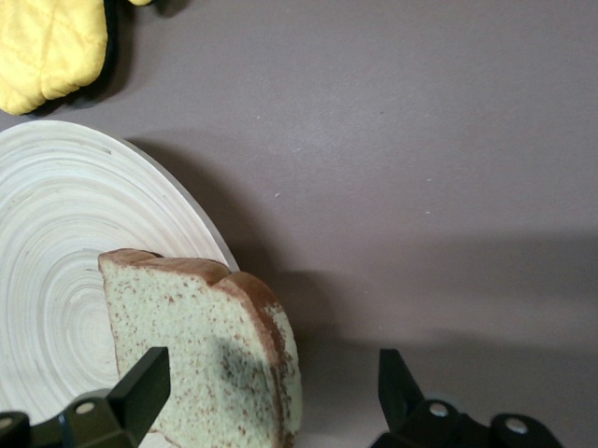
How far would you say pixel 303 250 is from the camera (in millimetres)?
212

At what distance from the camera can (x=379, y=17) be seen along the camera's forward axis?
0.185 metres

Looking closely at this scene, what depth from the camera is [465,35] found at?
0.565 feet

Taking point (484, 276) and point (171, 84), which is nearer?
point (484, 276)

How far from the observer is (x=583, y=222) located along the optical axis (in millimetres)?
162

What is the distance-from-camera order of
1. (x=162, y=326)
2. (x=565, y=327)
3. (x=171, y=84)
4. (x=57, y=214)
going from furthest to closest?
(x=57, y=214)
(x=171, y=84)
(x=162, y=326)
(x=565, y=327)

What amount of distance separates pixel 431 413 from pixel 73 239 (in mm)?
259

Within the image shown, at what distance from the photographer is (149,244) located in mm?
227

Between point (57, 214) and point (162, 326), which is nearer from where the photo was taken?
point (162, 326)

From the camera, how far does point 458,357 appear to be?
0.186 meters

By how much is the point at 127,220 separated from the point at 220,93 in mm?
100

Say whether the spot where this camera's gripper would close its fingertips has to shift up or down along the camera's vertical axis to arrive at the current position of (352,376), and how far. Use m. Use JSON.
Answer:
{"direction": "down", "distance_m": 0.027}

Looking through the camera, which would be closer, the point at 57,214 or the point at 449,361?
the point at 449,361

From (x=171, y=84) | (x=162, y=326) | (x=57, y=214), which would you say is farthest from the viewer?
(x=57, y=214)

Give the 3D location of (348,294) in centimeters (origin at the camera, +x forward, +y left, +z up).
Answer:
(20.4, -2.6, -3.9)

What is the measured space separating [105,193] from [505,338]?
0.803 feet

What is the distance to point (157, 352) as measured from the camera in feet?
0.464

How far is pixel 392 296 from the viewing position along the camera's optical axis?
195 mm

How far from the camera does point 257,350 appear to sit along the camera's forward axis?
0.160 meters

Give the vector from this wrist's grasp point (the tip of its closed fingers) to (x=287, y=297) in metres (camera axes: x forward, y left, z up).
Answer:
(0.055, -0.002, 0.016)

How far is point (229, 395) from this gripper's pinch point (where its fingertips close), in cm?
3.4

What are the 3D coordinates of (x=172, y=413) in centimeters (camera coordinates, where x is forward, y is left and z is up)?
(20.4, 7.3, -10.7)

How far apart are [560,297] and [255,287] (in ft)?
0.469

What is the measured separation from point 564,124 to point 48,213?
319 mm

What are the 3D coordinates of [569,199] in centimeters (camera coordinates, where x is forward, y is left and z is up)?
(16.3, -12.2, 1.2)

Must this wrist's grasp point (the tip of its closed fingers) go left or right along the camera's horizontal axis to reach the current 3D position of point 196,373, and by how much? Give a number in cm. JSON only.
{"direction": "left", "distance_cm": 4.3}

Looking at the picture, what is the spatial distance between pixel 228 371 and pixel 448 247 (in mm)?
125
